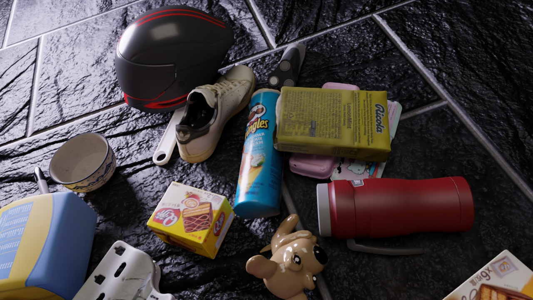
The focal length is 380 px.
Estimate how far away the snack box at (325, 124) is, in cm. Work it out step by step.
Opposite edges: (276, 122), (389, 128)
Real size across the line of sight: about 18.3 cm
Apparent size = sqrt((389 - 276)^2 + (128 - 122)^2) = 113 px
Distance from the camera = focal length * real size / apparent size = 380 * 18.3 / 113 = 61.5 cm
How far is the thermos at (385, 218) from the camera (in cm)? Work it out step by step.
Opposite edges: (318, 218), (474, 215)
Real size across the line of sight: about 22.0 cm
Apparent size = sqrt((474 - 318)^2 + (218 - 215)^2) = 156 px
Distance from the camera = focal length * real size / apparent size = 380 * 22.0 / 156 = 53.6 cm
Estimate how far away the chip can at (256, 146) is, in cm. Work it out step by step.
Opposite edges: (265, 88), (255, 218)
Real size across the line of sight: about 22.0 cm
Apparent size = sqrt((265 - 255)^2 + (218 - 88)^2) = 130 px
Distance from the camera = focal length * real size / apparent size = 380 * 22.0 / 130 = 64.3 cm
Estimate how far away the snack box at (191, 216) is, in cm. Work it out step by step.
Opposite edges: (156, 206), (227, 231)
Real size across the line of sight: about 11.9 cm
Apparent size = sqrt((227 - 156)^2 + (231 - 206)^2) = 75 px
Distance from the camera = focal length * real size / apparent size = 380 * 11.9 / 75 = 60.3 cm
